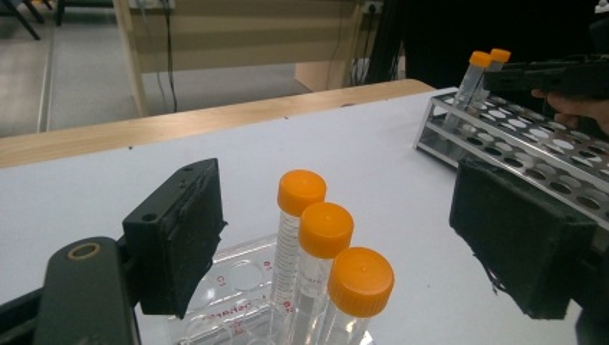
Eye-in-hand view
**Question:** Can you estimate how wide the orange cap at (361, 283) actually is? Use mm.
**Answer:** 19 millimeters

